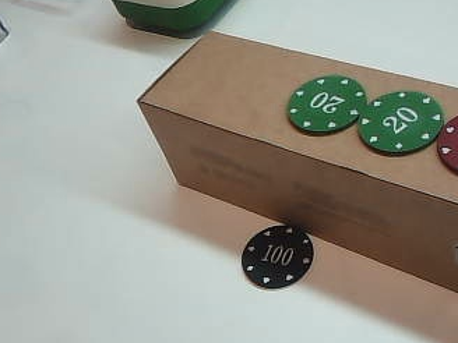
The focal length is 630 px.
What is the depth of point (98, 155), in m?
0.415
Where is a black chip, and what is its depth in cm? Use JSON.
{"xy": [277, 258], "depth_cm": 33.2}
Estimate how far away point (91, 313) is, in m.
0.337
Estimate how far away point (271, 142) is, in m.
0.295
